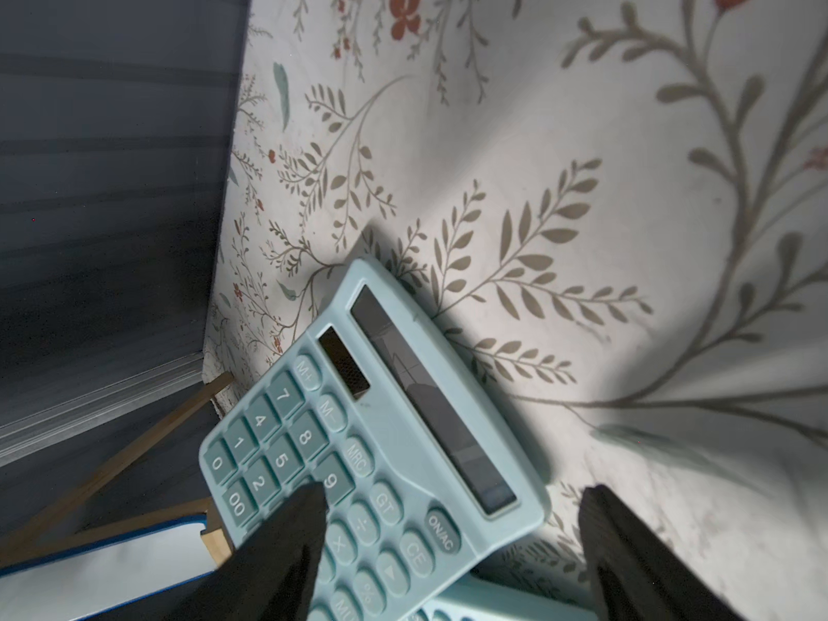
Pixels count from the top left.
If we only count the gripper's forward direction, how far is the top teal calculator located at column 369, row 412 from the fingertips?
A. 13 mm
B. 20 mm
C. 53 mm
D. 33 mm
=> C
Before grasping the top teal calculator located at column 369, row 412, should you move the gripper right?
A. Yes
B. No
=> B
